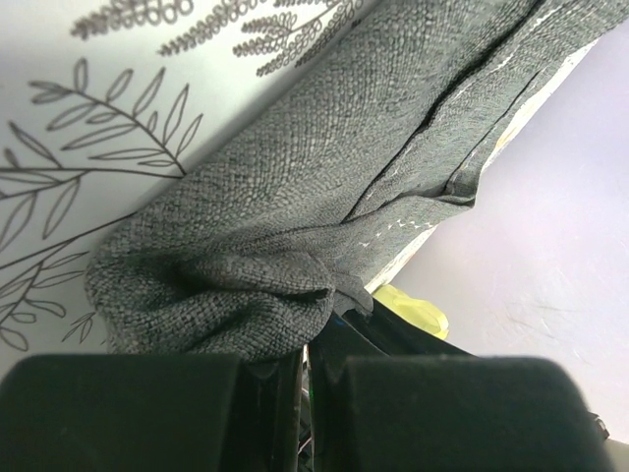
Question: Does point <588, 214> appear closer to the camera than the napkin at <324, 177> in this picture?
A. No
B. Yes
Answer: A. No

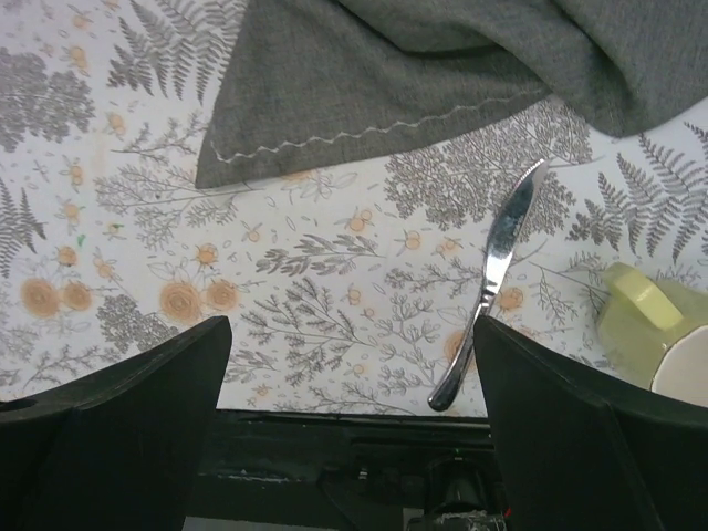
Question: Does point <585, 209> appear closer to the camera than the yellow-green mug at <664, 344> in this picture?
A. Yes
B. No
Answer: B. No

